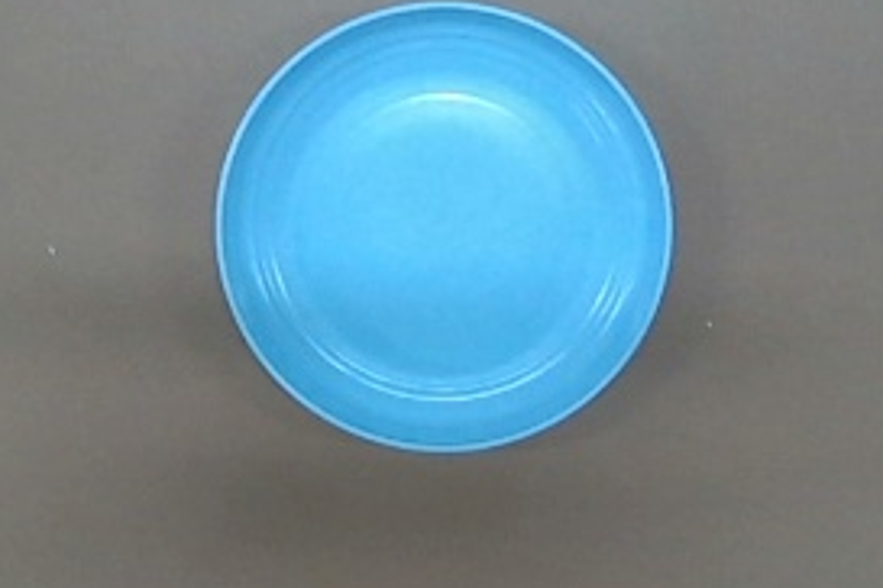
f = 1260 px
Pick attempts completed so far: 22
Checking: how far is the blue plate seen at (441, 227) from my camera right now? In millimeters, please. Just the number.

559

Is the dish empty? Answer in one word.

yes

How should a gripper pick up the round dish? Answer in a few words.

grip it gently by the rim

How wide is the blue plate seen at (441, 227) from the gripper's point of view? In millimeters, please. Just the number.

199

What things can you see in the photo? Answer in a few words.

a blue plate on a grey-brown surface

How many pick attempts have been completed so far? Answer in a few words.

22 pick attempts

